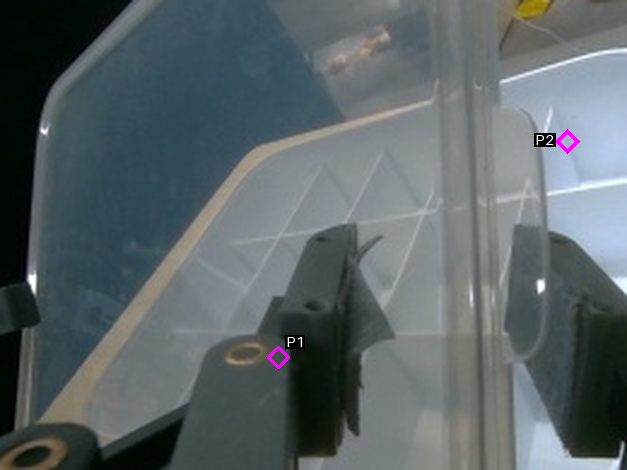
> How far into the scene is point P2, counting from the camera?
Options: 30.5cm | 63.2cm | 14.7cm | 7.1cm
30.5cm
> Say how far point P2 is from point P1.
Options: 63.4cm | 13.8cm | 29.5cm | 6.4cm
29.5cm
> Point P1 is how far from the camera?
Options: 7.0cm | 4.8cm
7.0cm
